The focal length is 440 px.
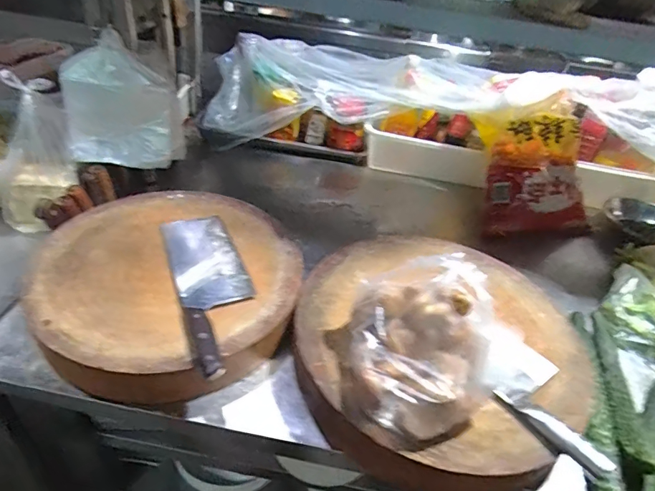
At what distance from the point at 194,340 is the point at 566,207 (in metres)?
0.902

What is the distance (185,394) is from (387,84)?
0.984 metres

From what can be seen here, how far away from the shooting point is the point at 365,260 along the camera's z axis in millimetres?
793

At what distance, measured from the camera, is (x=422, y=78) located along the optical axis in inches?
45.65

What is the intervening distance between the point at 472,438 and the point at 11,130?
1.110m

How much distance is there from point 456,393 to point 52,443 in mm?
855

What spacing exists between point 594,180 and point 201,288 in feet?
3.326

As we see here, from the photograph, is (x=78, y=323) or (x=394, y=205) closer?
(x=78, y=323)

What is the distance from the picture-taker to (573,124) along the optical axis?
105.0 cm

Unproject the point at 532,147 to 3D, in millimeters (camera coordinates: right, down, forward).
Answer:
(499, -240, 1070)

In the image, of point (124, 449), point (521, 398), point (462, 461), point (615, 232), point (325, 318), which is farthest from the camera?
point (615, 232)

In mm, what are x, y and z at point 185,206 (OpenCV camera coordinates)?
(-282, -77, 871)

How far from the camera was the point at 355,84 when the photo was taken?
1237 mm

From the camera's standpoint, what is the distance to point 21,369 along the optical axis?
0.639 m

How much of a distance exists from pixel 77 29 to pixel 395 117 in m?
0.796

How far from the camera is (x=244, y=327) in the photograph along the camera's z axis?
0.646 m

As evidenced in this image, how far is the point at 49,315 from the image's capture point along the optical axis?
2.041ft

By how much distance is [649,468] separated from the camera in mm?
545

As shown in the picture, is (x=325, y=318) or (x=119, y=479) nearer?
(x=325, y=318)

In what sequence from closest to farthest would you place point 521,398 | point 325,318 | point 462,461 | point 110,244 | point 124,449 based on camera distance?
point 462,461
point 521,398
point 325,318
point 110,244
point 124,449

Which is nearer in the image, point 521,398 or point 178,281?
point 521,398

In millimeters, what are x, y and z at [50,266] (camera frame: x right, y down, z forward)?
(-440, 34, 698)

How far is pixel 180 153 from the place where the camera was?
0.975m
